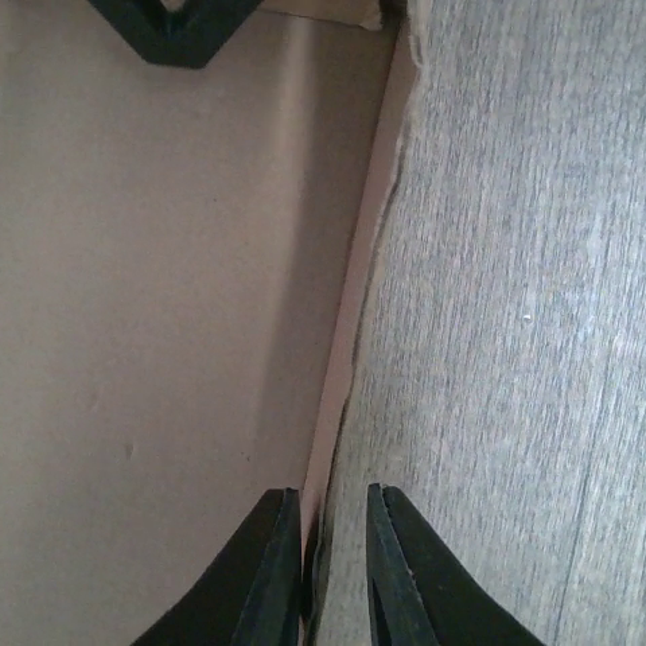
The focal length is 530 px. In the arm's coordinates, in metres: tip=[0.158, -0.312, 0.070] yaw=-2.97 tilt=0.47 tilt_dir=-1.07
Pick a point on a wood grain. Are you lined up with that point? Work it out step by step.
Wood grain: pixel (555, 396)
Where the gripper would land: (368, 447)
Offset right in the picture ≈ 0.053 m
Offset up in the picture ≈ 0.015 m
Picture right, in the arm's axes = (cos(yaw), sin(yaw)) = (cos(-2.97), sin(-2.97)) = (-0.985, -0.171)
Picture up, in the arm's axes = (-sin(yaw), cos(yaw)) = (0.171, -0.985)
Move = offset right * picture right + offset up * picture up = 0.053 * (-0.985, -0.171) + 0.015 * (0.171, -0.985) = (-0.050, -0.024) m
Target = tip + move = (0.158, -0.312) + (-0.050, -0.024) = (0.108, -0.336) m
Distance to move = sqrt((-0.050)^2 + (-0.024)^2) = 0.055 m
Lined up (within 0.02 m)? 0.055 >= 0.02, so no
